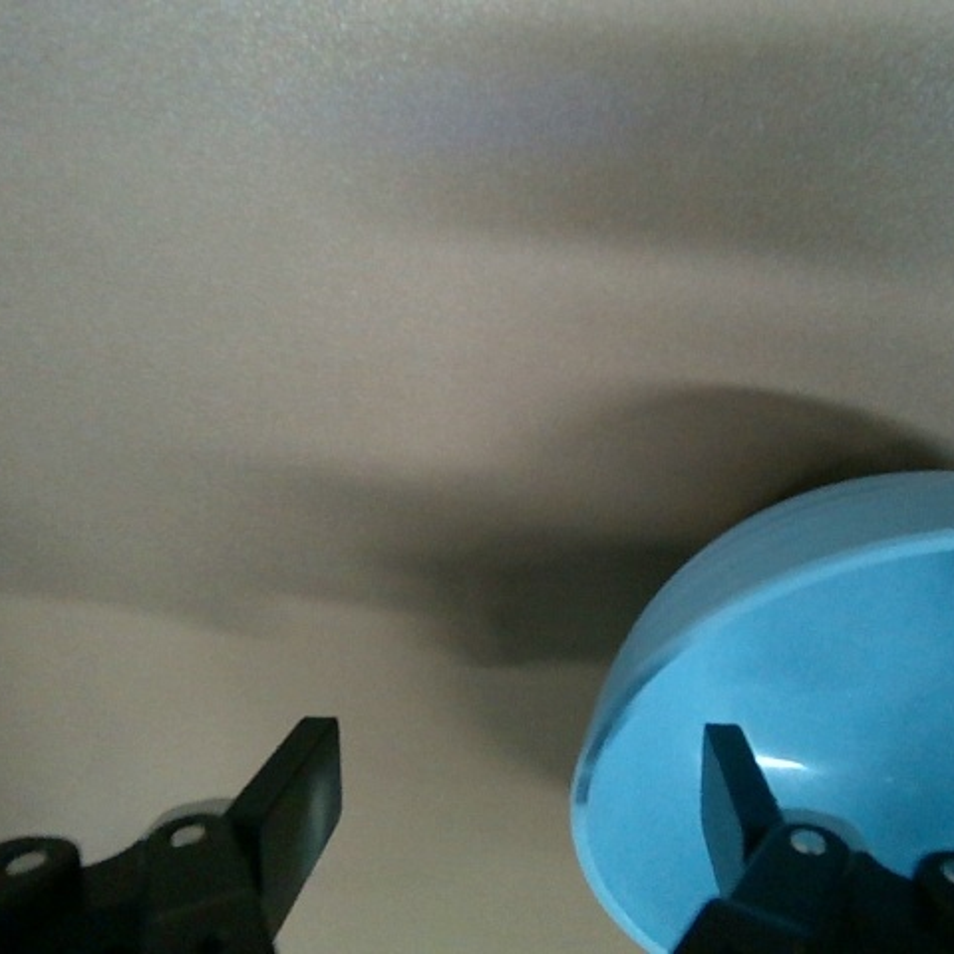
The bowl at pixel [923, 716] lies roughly 4.1 inches from the fingertips.
